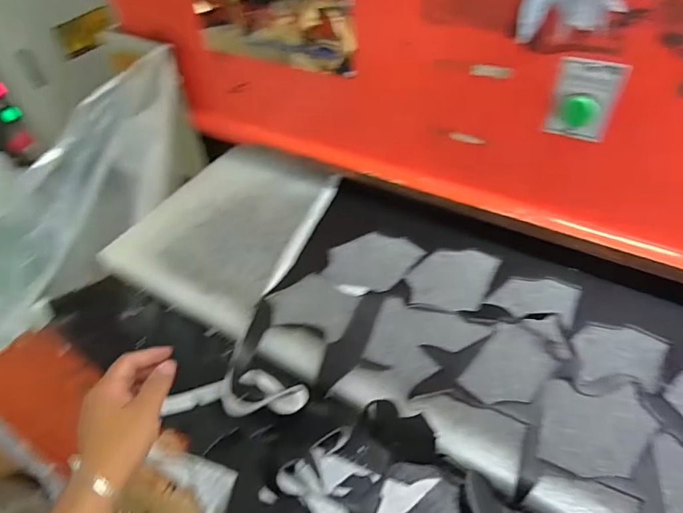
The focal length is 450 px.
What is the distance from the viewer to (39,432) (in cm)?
57.8

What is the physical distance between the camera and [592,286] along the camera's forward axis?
633 millimetres

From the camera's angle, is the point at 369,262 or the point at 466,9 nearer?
the point at 466,9

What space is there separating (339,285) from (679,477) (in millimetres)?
432

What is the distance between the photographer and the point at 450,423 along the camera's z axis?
498mm

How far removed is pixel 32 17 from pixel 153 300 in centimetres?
82.1

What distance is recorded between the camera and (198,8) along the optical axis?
0.678m

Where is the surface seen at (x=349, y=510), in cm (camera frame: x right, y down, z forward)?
(0.8, 26.6, 47.1)

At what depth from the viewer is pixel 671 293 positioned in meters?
0.608

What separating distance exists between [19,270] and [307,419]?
58.9 cm

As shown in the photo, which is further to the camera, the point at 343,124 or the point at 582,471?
the point at 343,124

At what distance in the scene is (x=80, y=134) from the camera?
76.3 cm

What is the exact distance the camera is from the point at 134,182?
2.699 feet

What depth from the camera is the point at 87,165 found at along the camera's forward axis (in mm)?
789

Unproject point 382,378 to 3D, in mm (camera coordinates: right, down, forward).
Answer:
(50, 149, 547)

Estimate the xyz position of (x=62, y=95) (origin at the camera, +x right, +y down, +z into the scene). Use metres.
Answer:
(-0.712, -0.410, 1.144)

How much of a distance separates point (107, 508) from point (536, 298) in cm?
53.2

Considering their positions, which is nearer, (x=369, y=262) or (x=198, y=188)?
(x=369, y=262)

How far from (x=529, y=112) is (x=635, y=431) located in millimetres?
414

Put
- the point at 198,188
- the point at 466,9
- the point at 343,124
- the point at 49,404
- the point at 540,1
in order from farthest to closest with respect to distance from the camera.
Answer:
the point at 198,188
the point at 343,124
the point at 49,404
the point at 466,9
the point at 540,1

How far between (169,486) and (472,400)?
0.352 m

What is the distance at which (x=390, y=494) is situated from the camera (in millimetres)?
489

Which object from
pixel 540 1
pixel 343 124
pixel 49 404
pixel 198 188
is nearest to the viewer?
pixel 540 1
